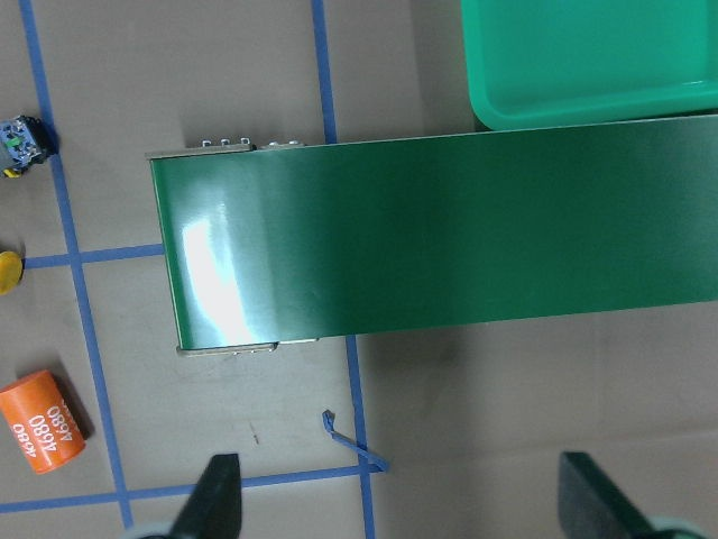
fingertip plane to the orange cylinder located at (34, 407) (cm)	28
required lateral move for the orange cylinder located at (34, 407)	left
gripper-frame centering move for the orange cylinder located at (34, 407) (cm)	30 to the left / 9 down
